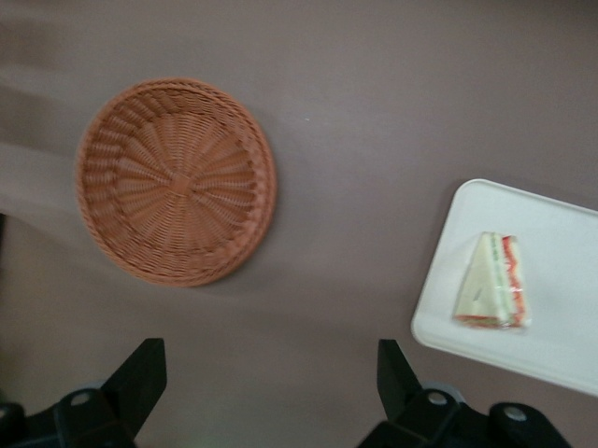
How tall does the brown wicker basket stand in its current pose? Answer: about 5.7 centimetres
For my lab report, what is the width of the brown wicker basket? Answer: about 28.9 centimetres
